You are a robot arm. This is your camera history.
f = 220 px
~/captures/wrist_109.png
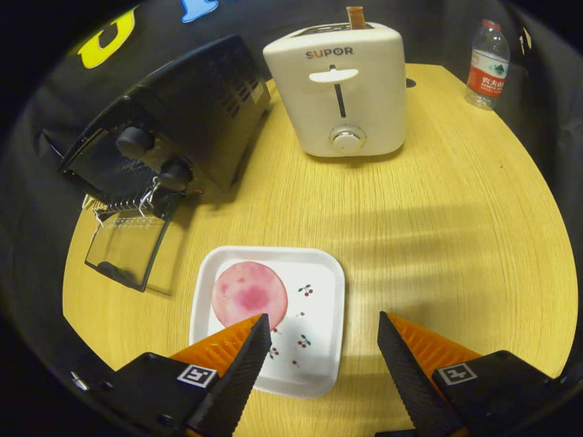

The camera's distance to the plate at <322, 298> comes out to 0.17 m.
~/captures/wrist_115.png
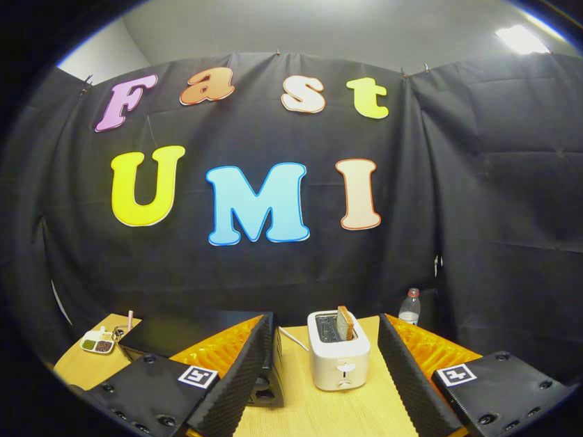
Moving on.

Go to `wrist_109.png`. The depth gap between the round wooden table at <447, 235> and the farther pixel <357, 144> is 0.04 m.
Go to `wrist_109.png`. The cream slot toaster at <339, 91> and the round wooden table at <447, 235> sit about 0.18 m from each other.
